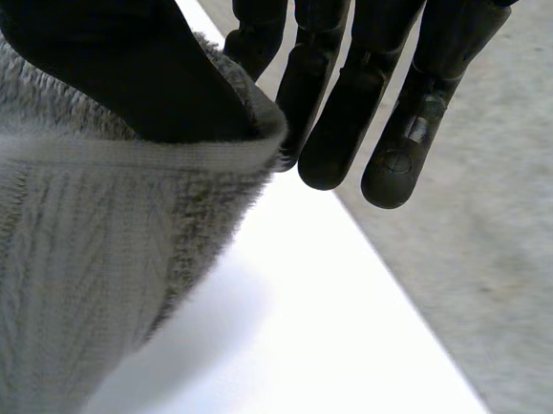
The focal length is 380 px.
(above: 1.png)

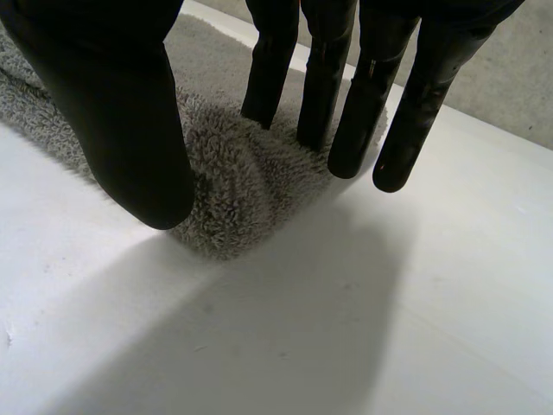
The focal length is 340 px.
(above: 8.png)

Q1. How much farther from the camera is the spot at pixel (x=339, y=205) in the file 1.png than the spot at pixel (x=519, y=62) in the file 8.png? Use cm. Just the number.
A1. 14.4

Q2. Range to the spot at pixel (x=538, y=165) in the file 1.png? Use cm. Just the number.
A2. 49.3

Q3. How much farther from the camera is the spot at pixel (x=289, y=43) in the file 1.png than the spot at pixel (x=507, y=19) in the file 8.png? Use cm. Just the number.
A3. 18.1

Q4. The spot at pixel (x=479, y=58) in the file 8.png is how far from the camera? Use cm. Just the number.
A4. 51.5

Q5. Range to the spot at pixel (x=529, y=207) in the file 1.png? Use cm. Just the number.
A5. 50.6

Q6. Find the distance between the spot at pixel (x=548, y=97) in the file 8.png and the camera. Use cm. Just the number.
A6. 48.7

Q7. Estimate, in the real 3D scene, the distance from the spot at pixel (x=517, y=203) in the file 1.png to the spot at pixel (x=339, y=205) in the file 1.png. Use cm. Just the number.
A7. 25.2

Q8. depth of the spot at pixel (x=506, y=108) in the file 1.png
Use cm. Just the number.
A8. 50.1

